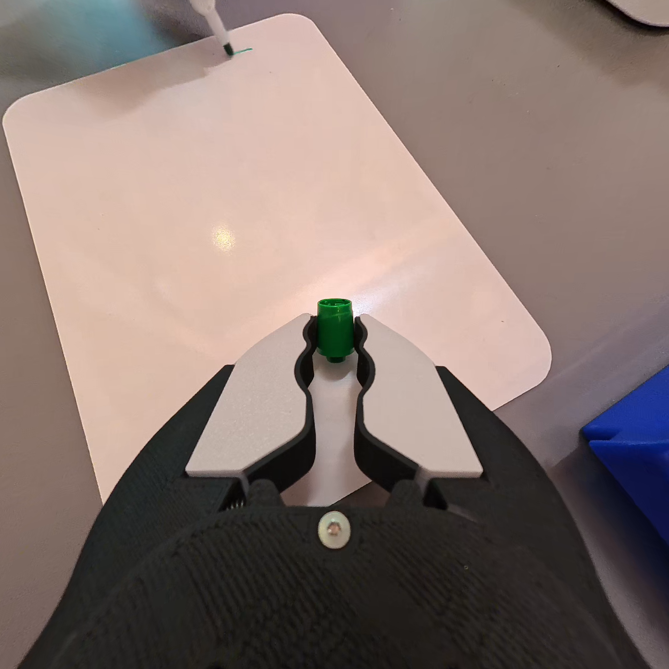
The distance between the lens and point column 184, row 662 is 1.5 inches.
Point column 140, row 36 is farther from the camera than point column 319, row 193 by 1.5 inches.
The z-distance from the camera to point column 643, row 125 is 7.6 inches.
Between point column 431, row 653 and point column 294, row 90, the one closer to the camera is point column 431, row 653.
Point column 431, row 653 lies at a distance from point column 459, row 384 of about 2.4 inches.
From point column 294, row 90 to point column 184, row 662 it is 10.7 inches.
